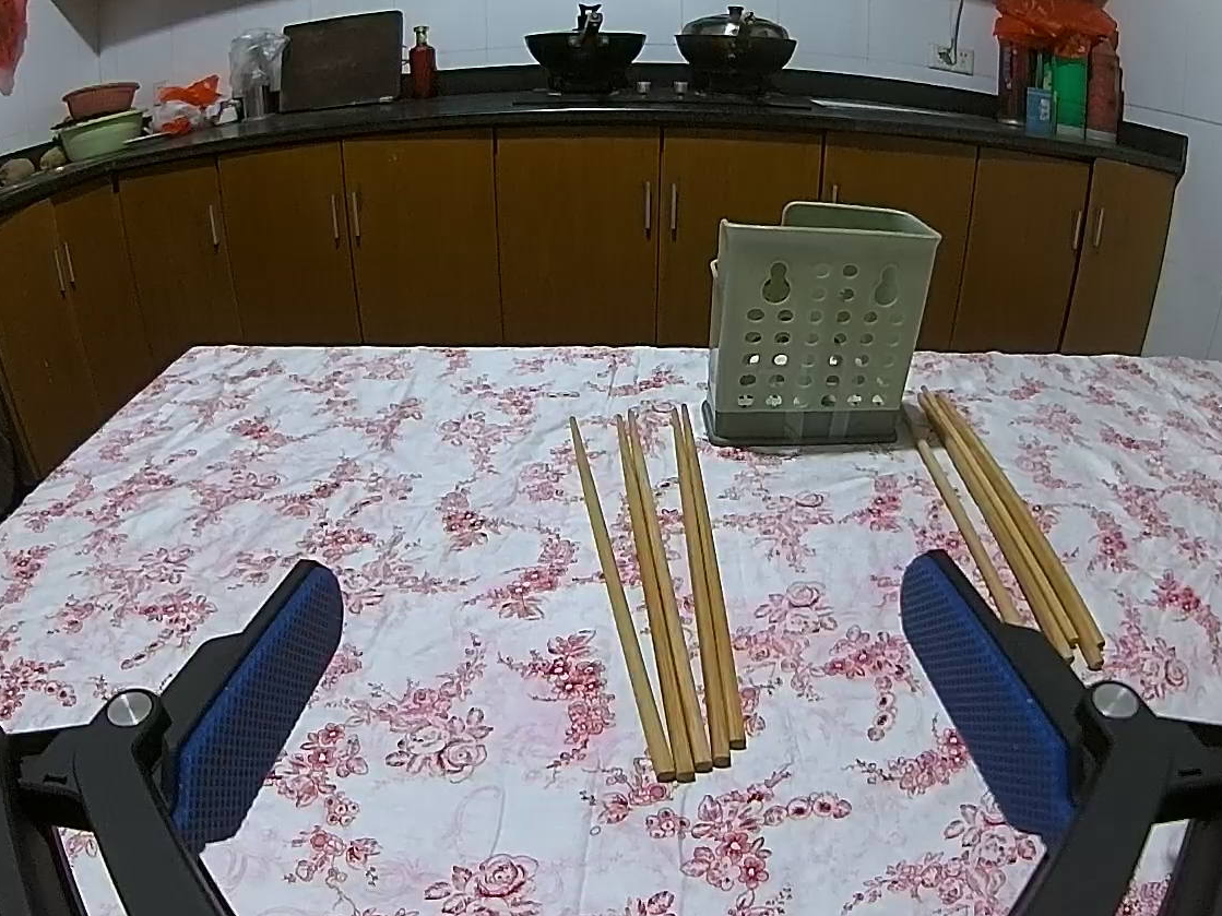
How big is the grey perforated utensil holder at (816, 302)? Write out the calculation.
True size ≈ 15.7 cm
Opposite edges: (815, 443), (828, 203)
Apparent size = √((828 − 815)² + (443 − 203)²) = 240 px
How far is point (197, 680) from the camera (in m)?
0.072
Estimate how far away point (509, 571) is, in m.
0.317
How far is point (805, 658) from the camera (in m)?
0.265
